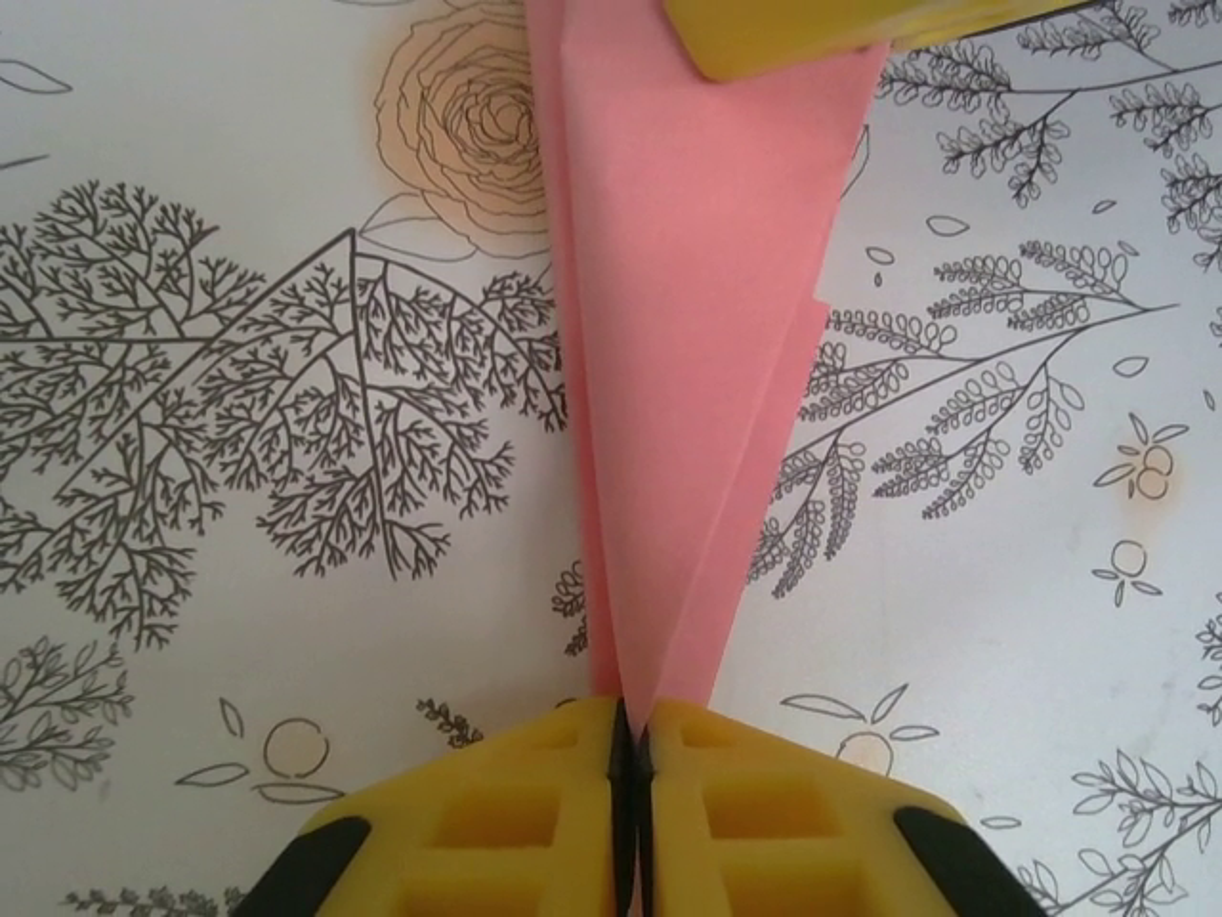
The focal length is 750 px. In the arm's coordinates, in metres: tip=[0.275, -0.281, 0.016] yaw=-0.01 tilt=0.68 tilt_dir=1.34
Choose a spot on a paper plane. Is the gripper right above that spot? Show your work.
Paper plane: pixel (688, 383)
Where the gripper would land: (628, 728)
Error right in the picture ≈ 0.008 m
Error up in the picture ≈ 0.044 m
Picture right, in the arm's axes = (cos(yaw), sin(yaw)) = (cos(-0.01), sin(-0.01)) = (1.000, -0.010)
Picture up, in the arm's axes = (-sin(yaw), cos(yaw)) = (0.010, 1.000)
Move = error right × picture right + error up × picture up = 0.008 × (1.000, -0.010) + 0.044 × (0.010, 1.000) = (0.008, 0.044) m
New position = tip + move = (0.275, -0.281) + (0.008, 0.044) = (0.283, -0.237) m
Length of the move = √(0.008² + 0.044²) = 0.045 m
Lined up (within 0.02 m)? 0.045 ≥ 0.02, so no
